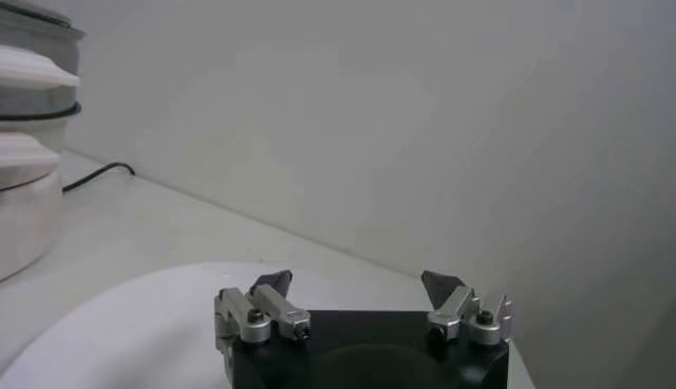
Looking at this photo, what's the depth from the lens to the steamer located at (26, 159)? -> about 23.4 centimetres
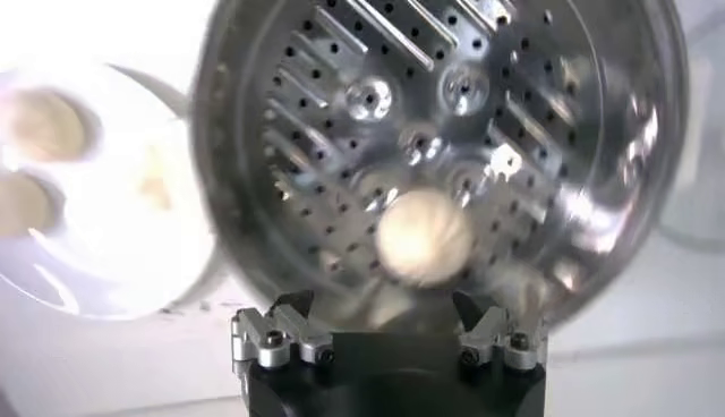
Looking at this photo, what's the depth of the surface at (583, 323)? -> about 53.0 centimetres
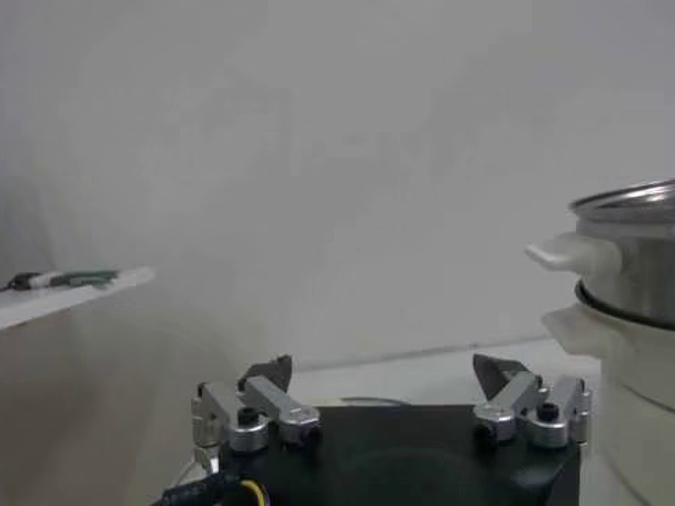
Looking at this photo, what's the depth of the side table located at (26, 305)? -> about 43.2 centimetres
